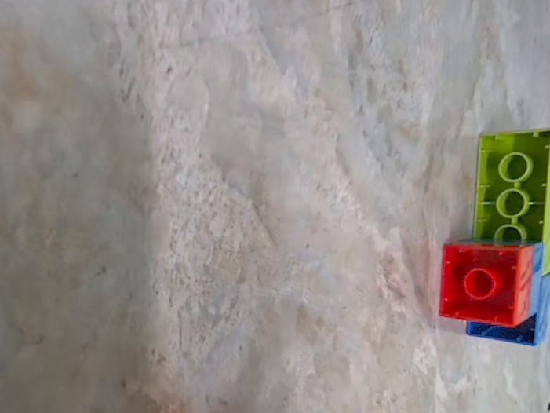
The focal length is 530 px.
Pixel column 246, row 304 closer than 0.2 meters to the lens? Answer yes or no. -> Yes.
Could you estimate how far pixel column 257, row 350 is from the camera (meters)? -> 0.152 meters.
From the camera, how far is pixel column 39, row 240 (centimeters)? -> 9.6 centimeters.
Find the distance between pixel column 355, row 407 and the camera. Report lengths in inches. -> 7.9 inches.
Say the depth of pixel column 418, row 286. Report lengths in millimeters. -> 244 millimeters.
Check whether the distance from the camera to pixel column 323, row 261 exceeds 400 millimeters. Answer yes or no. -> No.
